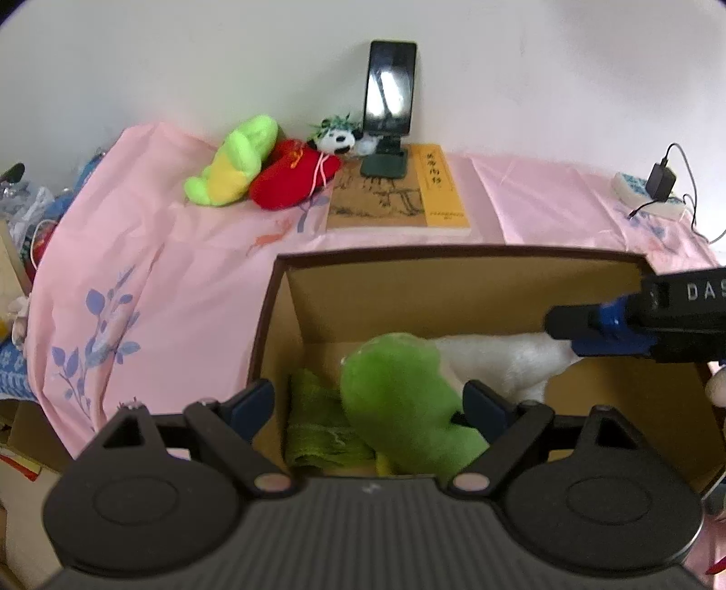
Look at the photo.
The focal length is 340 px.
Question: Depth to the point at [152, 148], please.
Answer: 450 millimeters.

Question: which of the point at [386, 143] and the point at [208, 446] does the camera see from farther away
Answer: The point at [386, 143].

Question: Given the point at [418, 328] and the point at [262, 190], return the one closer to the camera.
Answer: The point at [418, 328].

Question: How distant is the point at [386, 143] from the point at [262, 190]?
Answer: 225 millimeters.

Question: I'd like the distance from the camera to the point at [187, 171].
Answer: 476 millimeters.

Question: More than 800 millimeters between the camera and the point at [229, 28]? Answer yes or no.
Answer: No.

